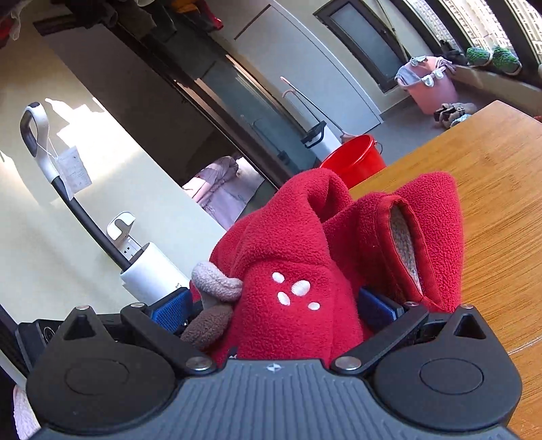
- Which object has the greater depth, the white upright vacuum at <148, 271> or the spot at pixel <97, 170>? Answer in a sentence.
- That would be the spot at pixel <97, 170>.
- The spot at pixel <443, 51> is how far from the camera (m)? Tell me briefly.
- Around 1.24 m.
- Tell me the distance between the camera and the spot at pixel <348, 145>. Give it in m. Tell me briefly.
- Maybe 1.18 m.
